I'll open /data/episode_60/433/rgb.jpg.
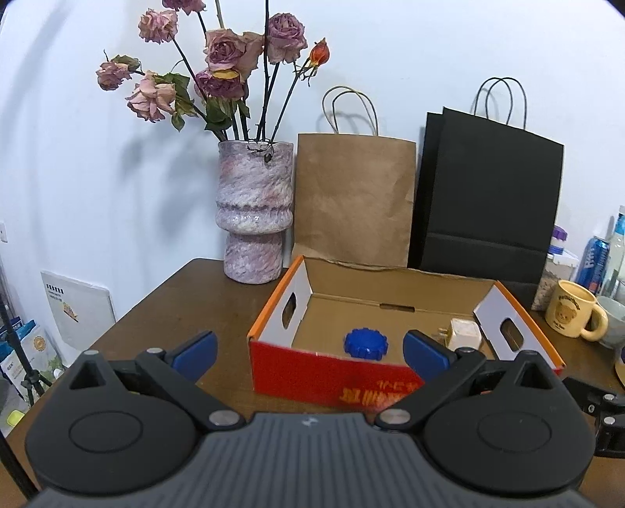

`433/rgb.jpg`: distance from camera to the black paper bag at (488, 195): 15.6 inches
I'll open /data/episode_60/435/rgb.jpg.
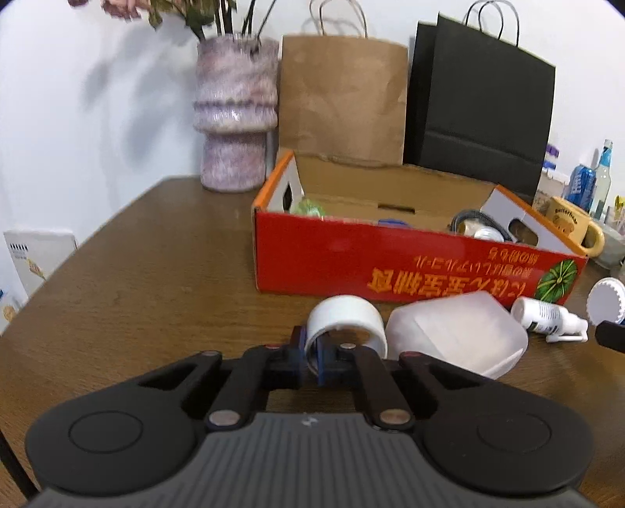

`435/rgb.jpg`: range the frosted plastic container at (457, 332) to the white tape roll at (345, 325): 2.8 inches
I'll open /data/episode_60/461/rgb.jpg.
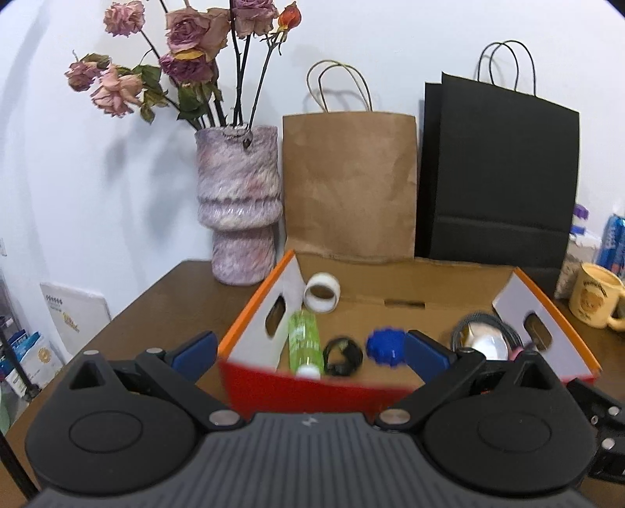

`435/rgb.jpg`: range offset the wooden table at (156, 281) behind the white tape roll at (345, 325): 3.7 inches
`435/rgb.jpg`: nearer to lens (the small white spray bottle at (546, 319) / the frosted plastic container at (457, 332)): The frosted plastic container
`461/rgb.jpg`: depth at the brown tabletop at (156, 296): 16.2 inches
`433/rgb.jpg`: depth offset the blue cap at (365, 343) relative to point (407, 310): -4.4 inches
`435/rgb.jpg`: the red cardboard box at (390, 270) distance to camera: 8.4 inches
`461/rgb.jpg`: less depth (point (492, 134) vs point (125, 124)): Point (492, 134)
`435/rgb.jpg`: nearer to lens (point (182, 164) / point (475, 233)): Point (475, 233)
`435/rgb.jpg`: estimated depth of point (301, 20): 14.9 inches
